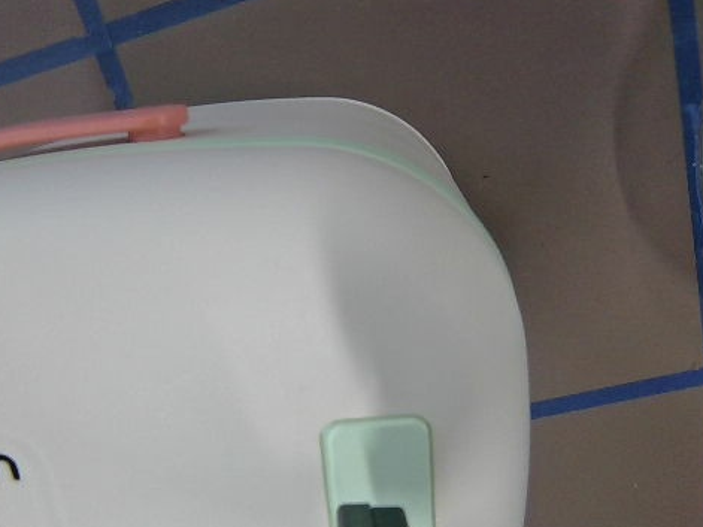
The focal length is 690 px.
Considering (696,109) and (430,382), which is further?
(696,109)

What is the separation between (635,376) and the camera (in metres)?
0.354

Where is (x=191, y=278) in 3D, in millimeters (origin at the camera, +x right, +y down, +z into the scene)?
(-36, 3, 152)

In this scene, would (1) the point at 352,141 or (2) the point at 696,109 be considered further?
(2) the point at 696,109

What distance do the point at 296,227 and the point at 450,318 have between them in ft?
0.133

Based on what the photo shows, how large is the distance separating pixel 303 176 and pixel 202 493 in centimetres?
8.1

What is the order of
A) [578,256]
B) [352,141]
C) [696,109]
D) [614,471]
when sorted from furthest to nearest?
[614,471] > [578,256] > [696,109] > [352,141]

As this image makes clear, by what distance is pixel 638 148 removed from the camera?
1.034 ft

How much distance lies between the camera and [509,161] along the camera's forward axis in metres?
0.320

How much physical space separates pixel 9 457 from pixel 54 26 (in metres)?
0.214

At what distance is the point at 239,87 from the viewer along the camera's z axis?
1.029ft

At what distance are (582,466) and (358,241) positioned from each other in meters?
0.278

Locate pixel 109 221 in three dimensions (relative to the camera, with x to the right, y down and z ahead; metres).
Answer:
(-0.054, -0.009, 0.154)

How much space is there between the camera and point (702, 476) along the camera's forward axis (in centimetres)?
37.3

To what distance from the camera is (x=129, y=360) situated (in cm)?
15.7

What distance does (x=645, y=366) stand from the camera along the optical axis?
1.155ft

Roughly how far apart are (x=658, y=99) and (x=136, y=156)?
0.779ft

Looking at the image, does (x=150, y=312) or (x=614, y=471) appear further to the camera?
(x=614, y=471)

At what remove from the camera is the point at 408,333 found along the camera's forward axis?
155 mm

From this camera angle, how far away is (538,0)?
0.971 ft

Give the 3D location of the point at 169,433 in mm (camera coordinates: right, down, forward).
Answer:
(-44, 41, 162)

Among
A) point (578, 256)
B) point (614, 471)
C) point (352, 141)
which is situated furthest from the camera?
point (614, 471)
